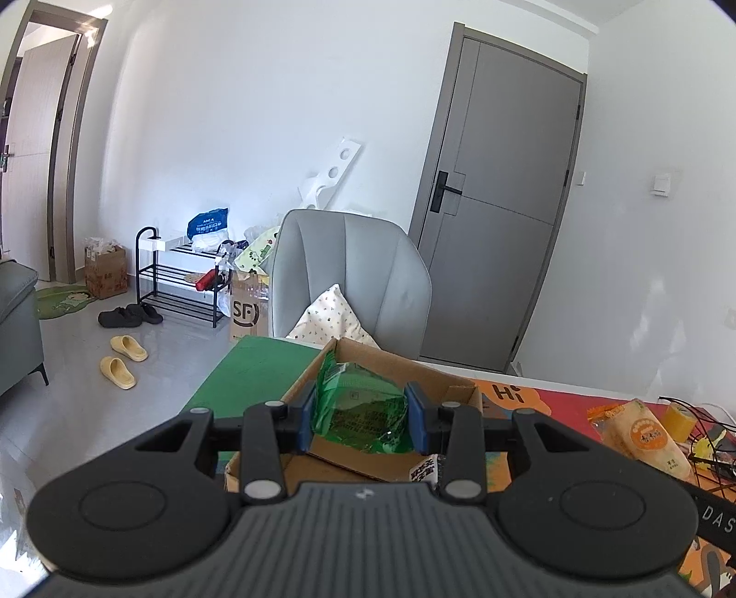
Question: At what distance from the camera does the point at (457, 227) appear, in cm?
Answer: 182.6 cm.

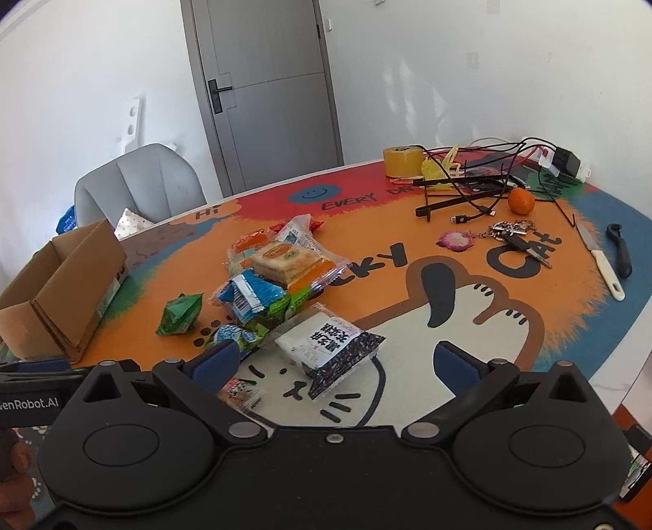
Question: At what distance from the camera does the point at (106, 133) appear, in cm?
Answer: 141.1 cm.

